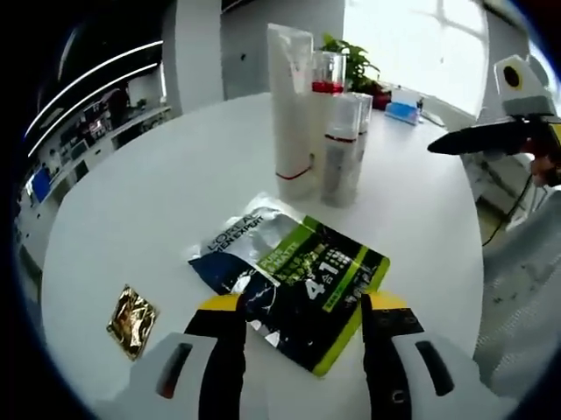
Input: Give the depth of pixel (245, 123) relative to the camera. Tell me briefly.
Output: About 456 millimeters.
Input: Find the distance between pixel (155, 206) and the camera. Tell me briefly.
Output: Somewhere near 208 millimeters.
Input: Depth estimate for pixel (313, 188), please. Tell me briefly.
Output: 217 millimeters, roughly.
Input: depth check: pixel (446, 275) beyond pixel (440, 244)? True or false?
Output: false
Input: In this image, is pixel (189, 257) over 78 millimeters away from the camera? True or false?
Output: true
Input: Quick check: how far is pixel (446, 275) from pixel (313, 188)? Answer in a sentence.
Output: They're about 182 millimeters apart.
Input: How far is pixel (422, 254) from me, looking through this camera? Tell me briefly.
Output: Depth: 160 millimeters.
